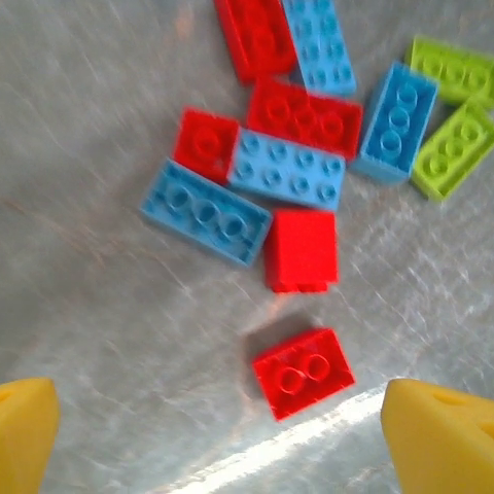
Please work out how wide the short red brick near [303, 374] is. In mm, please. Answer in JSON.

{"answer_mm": 47}

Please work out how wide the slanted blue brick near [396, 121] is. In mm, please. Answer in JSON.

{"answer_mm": 35}

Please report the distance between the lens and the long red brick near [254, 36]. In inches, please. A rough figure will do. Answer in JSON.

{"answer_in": 9}

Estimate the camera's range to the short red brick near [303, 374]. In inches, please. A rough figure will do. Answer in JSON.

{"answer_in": 8}

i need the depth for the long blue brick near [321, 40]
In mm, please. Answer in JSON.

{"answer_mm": 240}

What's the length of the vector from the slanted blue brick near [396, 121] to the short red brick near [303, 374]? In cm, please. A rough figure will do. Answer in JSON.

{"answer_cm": 16}

